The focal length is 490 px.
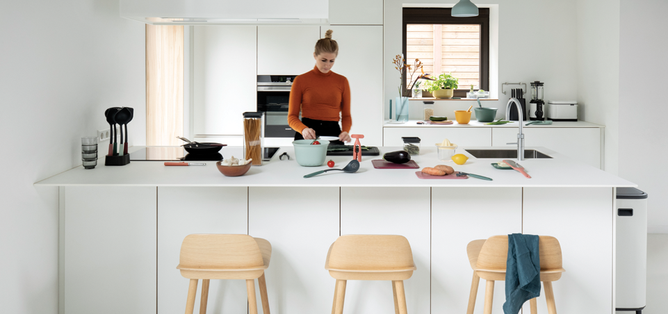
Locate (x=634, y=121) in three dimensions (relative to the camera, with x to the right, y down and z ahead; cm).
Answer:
(256, -30, 420)

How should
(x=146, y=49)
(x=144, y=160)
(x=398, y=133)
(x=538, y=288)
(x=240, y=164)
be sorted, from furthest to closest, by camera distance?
(x=398, y=133) → (x=146, y=49) → (x=144, y=160) → (x=240, y=164) → (x=538, y=288)

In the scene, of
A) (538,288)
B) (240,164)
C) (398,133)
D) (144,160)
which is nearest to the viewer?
(538,288)

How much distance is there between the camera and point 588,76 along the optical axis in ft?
15.7

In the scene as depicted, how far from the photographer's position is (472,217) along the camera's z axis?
2.28 metres

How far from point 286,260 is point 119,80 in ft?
5.20

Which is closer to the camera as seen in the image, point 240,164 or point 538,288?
point 538,288

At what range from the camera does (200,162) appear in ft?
8.22

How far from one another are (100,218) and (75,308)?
0.45 meters

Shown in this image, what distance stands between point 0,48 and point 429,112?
3799 mm

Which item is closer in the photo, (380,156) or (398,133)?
(380,156)

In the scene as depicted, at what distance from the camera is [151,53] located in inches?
143

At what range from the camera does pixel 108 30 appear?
2.75m

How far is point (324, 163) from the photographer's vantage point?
2488 millimetres

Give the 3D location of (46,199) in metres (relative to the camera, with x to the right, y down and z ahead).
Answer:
(-1.26, 0.19, 2.15)

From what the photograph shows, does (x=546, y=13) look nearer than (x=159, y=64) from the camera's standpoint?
No

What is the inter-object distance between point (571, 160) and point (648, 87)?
2.12 m

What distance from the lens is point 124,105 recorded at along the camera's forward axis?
3.05 m

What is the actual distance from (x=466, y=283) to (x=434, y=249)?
0.22 meters

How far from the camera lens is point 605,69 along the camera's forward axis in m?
4.43

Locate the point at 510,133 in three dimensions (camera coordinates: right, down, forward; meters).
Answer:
(1.61, -0.22, 4.48)

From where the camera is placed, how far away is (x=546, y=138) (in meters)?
4.48

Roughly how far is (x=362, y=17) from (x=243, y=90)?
4.08 ft
